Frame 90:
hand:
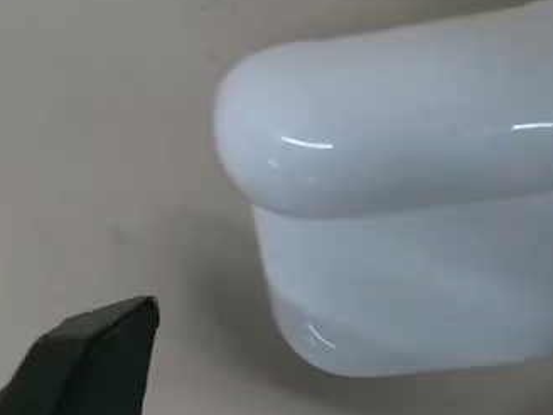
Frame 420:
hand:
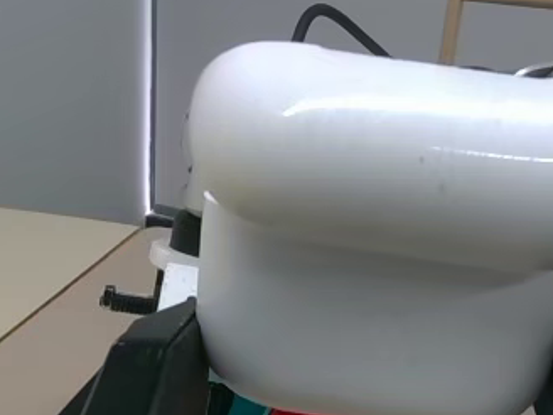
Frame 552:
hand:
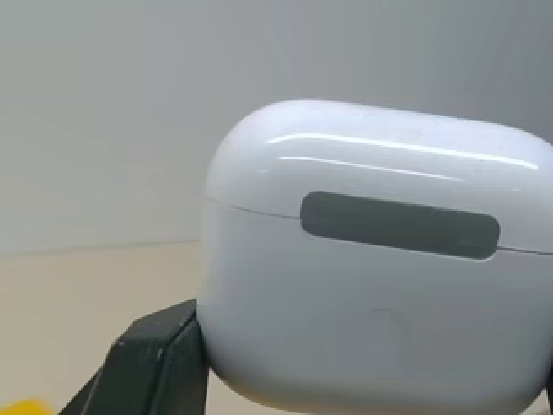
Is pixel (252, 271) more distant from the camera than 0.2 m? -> No
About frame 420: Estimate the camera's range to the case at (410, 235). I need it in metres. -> 0.075 m
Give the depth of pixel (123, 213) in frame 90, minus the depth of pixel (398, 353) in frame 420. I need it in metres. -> 0.020 m
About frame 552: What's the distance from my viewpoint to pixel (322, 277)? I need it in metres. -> 0.085 m
